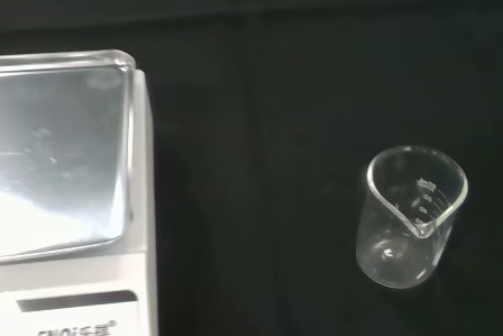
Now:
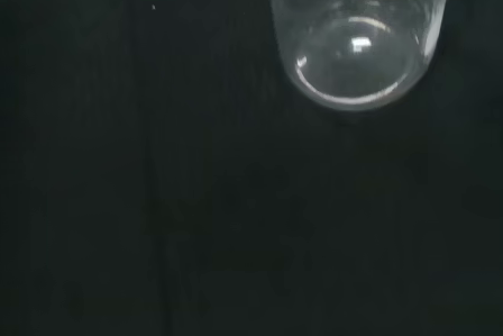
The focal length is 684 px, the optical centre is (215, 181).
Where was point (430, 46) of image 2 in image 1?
[435, 262]
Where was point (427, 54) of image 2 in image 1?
[434, 266]
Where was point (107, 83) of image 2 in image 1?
[255, 255]
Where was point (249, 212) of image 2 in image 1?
[337, 335]
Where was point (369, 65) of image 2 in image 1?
[406, 266]
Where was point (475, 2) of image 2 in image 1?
[455, 242]
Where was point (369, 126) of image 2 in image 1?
[401, 298]
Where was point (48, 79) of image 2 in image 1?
[221, 247]
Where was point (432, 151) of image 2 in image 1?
[434, 315]
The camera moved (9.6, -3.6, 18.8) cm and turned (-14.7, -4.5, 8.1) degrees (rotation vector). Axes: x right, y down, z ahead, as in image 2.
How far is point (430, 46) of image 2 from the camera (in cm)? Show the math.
Match in image 1: (435, 262)
Lens distortion: small
With the camera's turn undone = (435, 262) rotated by (14.7, 4.5, -8.1) degrees = (495, 49)
Disparity in x = 495 - 430 = 65 px
Pixels from centre = 495 - 215 = 280 px
Depth = (focal length · move right - pixels from centre · move ahead) / disparity = (684 · 9.6 - 280 · 18.8) / 65 = (6566.4 - 5264) / 65 = 1302.4 / 65 = 20.0 cm
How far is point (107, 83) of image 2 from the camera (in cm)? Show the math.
Match in image 1: (255, 255)
Lens distortion: small
With the camera's turn undone = (255, 255) rotated by (14.7, 4.5, -8.1) degrees = (307, 68)
Disparity in x = 307 - 107 = 200 px
Pixels from centre = 307 - 215 = 92 px
Depth = (focal length · move right - pixels from centre · move ahead) / disparity = (684 · 9.6 - 92 · 18.8) / 200 = (6566.4 - 1729.6) / 200 = 4836.8 / 200 = 24.2 cm
